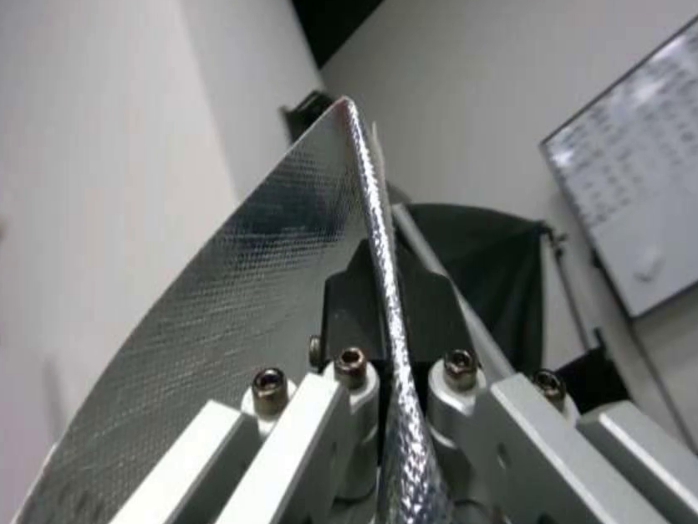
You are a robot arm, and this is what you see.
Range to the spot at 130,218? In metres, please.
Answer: It's about 1.232 m away.
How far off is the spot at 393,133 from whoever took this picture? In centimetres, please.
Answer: Its depth is about 283.2 cm.
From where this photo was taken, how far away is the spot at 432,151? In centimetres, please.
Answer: Its depth is about 270.1 cm.
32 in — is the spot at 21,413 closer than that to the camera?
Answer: no
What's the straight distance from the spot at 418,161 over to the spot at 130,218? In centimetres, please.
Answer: Straight line: 193.6 cm.
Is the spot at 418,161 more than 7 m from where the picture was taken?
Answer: no
